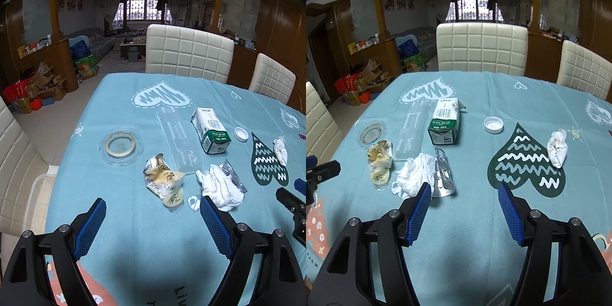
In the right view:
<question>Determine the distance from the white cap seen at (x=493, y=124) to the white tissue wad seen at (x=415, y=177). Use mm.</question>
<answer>183mm</answer>
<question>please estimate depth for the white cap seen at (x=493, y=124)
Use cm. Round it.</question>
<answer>29cm</answer>
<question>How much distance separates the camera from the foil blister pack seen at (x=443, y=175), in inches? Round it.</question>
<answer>8in</answer>
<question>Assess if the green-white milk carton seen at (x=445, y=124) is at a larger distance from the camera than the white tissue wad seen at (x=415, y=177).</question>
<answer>Yes</answer>
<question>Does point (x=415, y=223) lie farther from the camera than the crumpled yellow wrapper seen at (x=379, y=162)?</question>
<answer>No</answer>
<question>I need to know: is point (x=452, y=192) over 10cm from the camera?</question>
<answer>Yes</answer>
